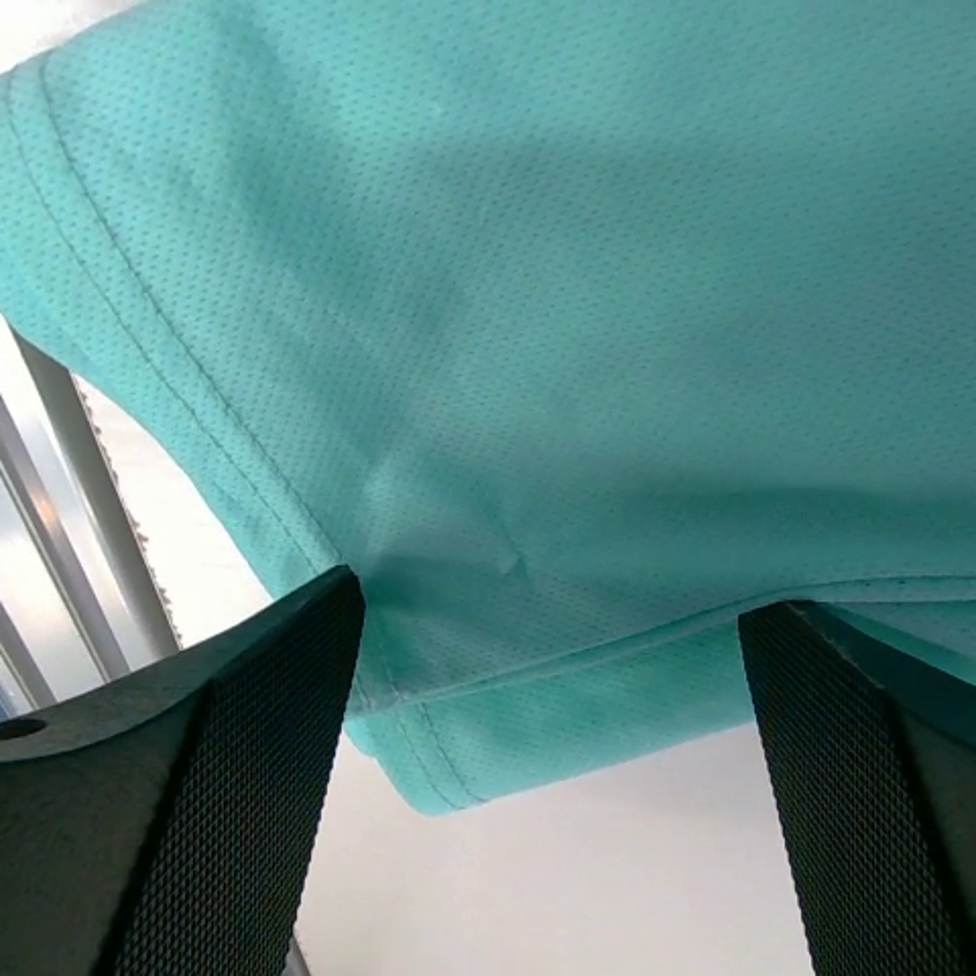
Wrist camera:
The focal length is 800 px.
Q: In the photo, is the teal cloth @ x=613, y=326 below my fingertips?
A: no
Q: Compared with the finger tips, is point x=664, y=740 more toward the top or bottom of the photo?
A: bottom
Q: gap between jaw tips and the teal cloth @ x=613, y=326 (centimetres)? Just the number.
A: 5.2
